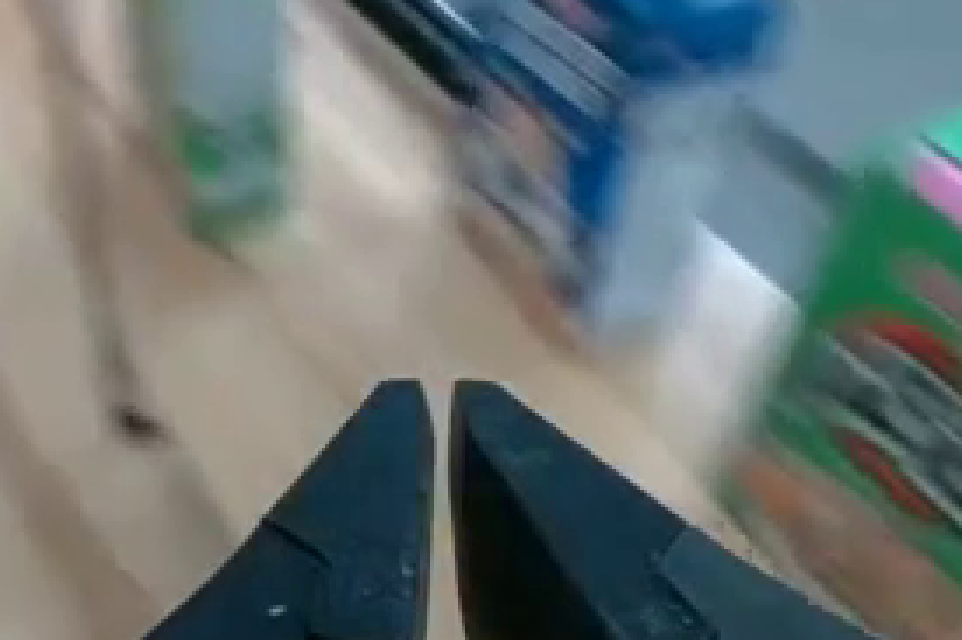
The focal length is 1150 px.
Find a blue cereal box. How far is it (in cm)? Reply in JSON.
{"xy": [627, 12], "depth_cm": 27.2}
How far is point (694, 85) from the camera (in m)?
0.280
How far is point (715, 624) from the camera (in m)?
0.063
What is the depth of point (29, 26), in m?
0.532
